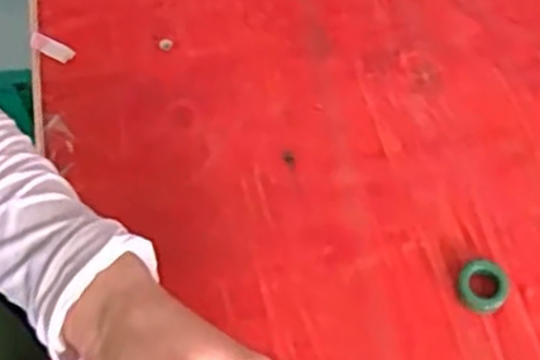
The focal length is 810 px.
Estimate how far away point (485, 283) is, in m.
0.490
